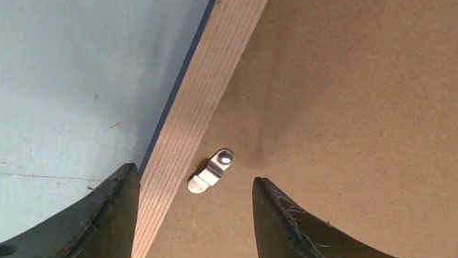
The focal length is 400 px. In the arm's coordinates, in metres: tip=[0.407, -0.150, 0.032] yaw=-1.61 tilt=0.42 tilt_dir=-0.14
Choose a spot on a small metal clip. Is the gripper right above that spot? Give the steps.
Small metal clip: pixel (207, 178)
Where the gripper would land: (193, 165)
Offset right in the image: about 0.006 m
Offset up in the image: about -0.008 m
Image right, in the arm's axes = (cos(yaw), sin(yaw)) = (cos(-1.61), sin(-1.61)) = (-0.039, -0.999)
Image up, in the arm's axes = (-sin(yaw), cos(yaw)) = (0.999, -0.039)
Move = offset right * image right + offset up * image up = 0.006 * (-0.039, -0.999) + (-0.008) * (0.999, -0.039) = (-0.008, -0.006) m
Target = tip + move = (0.407, -0.150) + (-0.008, -0.006) = (0.399, -0.156) m
Length of the move = sqrt((-0.008)^2 + (-0.006)^2) = 0.010 m
Lined up (within 0.02 m)? 0.010 < 0.02, so yes
